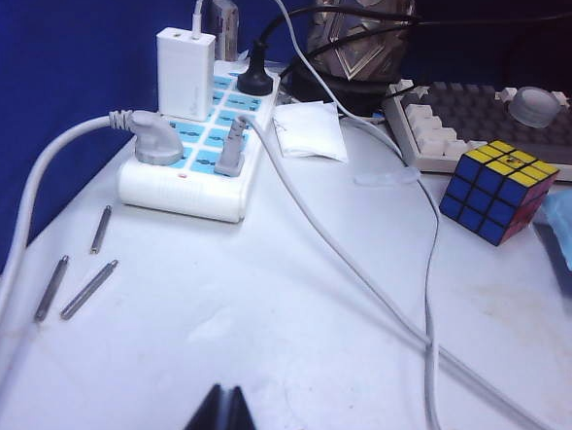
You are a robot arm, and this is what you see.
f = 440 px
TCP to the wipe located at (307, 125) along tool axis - 0.397 m.
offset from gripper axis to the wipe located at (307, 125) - Right by 0.046 m / down by 0.066 m.
